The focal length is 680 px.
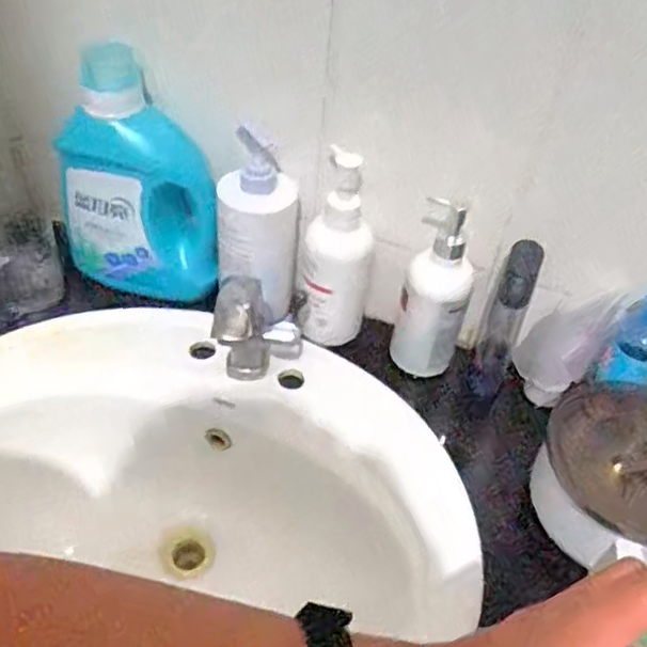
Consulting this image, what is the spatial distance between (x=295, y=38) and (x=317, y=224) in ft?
1.084

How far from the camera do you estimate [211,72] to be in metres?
0.855

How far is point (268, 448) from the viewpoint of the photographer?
2.233 feet

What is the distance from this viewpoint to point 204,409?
0.691 meters

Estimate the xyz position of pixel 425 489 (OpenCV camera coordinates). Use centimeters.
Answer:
(9.4, 15.3, 62.2)

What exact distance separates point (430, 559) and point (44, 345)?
438 mm

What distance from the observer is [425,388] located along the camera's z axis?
2.430ft

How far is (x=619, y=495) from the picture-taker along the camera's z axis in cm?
59.1

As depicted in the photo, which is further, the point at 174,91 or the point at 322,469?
the point at 174,91

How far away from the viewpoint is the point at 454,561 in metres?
0.574

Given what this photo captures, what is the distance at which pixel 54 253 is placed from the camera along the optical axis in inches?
28.63

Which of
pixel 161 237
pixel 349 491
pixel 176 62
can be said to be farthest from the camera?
pixel 176 62

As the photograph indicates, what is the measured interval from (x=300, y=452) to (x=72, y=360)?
0.255m

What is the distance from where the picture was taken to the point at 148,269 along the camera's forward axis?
0.754 m

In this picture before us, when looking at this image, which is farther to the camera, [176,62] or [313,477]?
[176,62]

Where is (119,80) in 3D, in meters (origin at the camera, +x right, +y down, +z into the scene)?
(-0.227, -0.269, 0.749)

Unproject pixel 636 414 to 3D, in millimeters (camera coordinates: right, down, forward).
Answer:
(273, 79, 588)

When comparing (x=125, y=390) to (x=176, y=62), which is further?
(x=176, y=62)

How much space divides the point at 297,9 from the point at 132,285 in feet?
1.272

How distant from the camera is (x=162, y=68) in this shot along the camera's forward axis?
79.9cm

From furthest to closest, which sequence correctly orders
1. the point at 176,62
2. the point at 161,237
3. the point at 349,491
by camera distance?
the point at 176,62 > the point at 161,237 > the point at 349,491

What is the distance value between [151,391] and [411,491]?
0.281m

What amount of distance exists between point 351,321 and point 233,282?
0.210m
